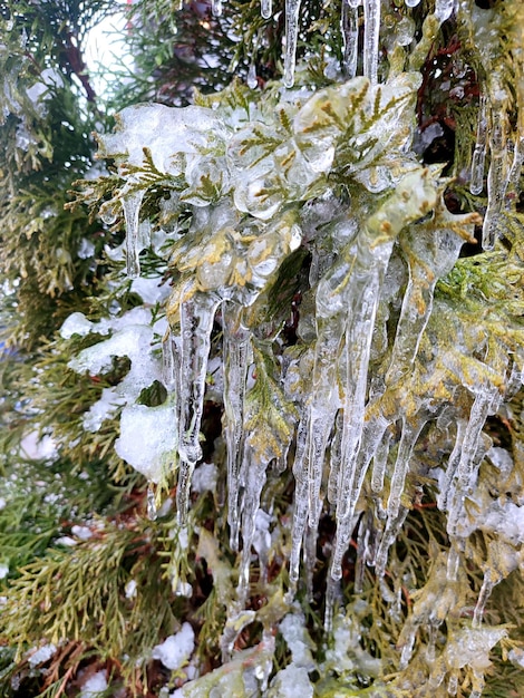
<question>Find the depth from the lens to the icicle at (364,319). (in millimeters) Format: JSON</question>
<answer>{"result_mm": 396}</answer>
